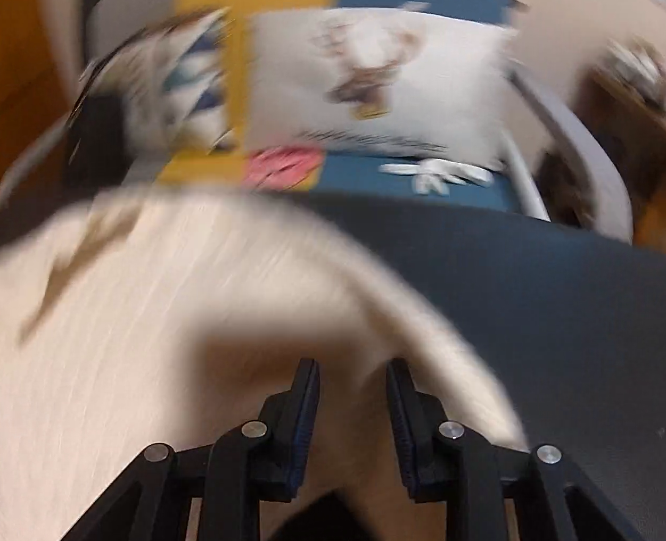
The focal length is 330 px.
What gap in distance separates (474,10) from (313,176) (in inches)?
18.76

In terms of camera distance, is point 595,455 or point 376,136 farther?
point 376,136

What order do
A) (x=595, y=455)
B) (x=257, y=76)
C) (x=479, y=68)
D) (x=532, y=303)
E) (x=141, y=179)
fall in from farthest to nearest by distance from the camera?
(x=141, y=179) → (x=257, y=76) → (x=479, y=68) → (x=532, y=303) → (x=595, y=455)

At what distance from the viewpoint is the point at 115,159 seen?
1.978 feet

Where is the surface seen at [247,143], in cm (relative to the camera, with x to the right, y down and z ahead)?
(-17.8, -26.1, 62.2)

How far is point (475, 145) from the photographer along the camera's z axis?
20.33 inches

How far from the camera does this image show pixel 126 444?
117 millimetres

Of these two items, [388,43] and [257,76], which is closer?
[388,43]

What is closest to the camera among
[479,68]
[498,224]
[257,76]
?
[498,224]

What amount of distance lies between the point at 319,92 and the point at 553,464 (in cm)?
58.3

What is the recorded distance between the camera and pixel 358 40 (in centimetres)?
45.7

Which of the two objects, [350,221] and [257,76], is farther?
[257,76]

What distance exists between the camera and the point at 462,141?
0.514 metres

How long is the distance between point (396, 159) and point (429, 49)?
0.219 meters

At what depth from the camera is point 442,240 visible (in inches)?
7.93

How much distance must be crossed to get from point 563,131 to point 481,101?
0.191m

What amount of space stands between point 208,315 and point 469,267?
5.97 inches

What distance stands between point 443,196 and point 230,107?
49.3 cm

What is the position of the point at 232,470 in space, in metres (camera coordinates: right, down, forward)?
(-0.023, 0.044, 0.060)

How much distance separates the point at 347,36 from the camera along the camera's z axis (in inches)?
18.01

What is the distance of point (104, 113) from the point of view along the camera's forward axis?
20.54 inches

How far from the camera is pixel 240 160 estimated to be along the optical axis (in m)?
0.624

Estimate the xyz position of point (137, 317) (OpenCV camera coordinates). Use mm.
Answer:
(-112, 26, 160)
